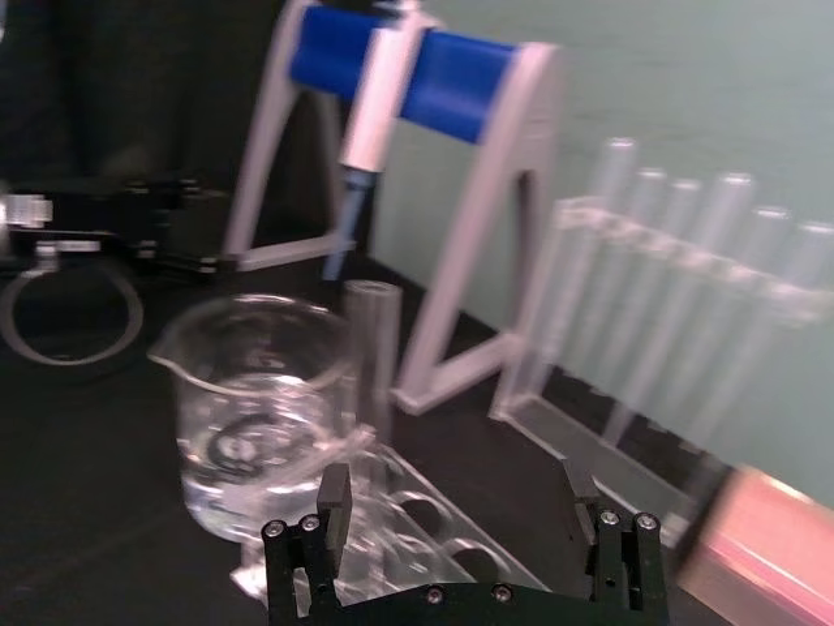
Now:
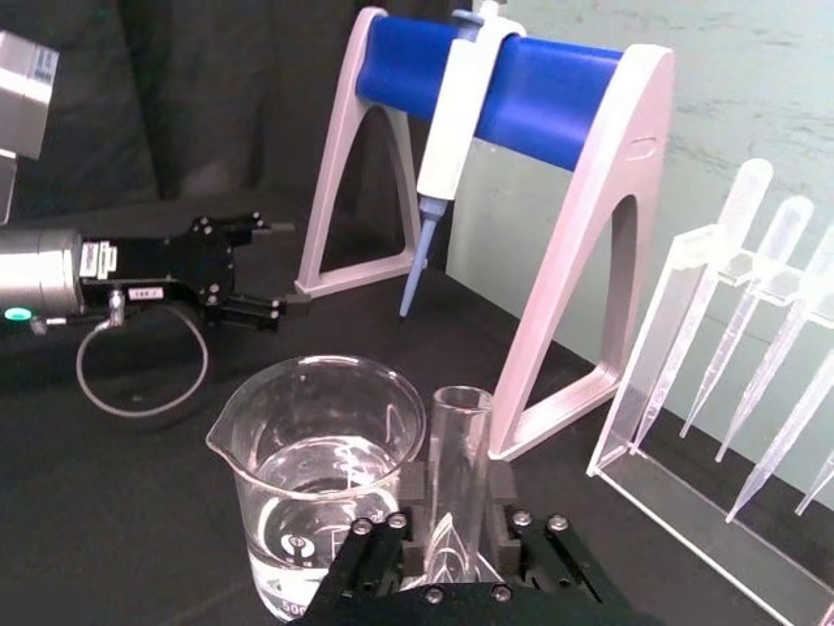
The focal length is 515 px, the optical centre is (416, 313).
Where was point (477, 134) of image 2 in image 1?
[399, 114]
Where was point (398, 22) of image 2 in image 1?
[324, 12]
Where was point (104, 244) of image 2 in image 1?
[39, 197]
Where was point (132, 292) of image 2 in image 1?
[65, 244]
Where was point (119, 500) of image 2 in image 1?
[47, 445]
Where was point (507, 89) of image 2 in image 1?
[425, 75]
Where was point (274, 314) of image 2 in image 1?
[211, 270]
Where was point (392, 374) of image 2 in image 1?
[322, 310]
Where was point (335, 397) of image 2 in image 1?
[268, 334]
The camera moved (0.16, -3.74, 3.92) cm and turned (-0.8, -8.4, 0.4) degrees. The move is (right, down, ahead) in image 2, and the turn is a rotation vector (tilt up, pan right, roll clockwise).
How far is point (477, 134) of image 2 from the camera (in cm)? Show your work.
Match in image 1: (399, 114)
Lens distortion: small
Corrected for the turn = (399, 114) rotated by (0.8, 8.4, -0.4) degrees = (473, 104)
Disparity in y = 104 − 134 = -30 px
Pixels from centre = 104 − 313 = -209 px
Depth = (focal length × move down − pixels from centre × move ahead) / disparity = (515 × (-3.74) − (-209) × 3.92) / (-30) = (-1926.1 − (-819.28)) / (-30) = -1106.82 / (-30) = 36.9 cm
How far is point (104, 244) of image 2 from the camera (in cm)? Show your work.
Match in image 1: (39, 197)
Lens distortion: small
Corrected for the turn = (39, 197) rotated by (0.8, 8.4, -0.4) degrees = (143, 202)
Disparity in y = 202 − 244 = -42 px
Pixels from centre = 202 − 313 = -111 px
Depth = (focal length × move down − pixels from centre × move ahead) / disparity = (515 × (-3.74) − (-111) × 3.92) / (-42) = (-1926.1 − (-435.12)) / (-42) = -1490.98 / (-42) = 35.5 cm
